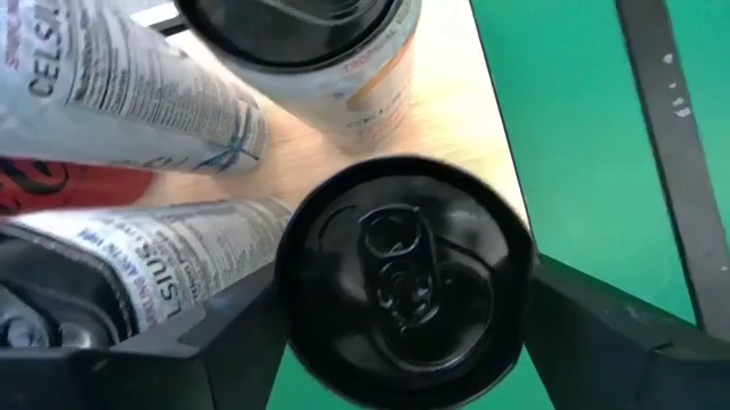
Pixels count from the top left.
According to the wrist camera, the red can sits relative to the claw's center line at 1 centimeter up.
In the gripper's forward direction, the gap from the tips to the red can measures 6 centimeters.
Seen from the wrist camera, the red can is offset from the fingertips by 16 centimeters left.
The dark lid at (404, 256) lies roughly 3 centimeters from the fingertips.
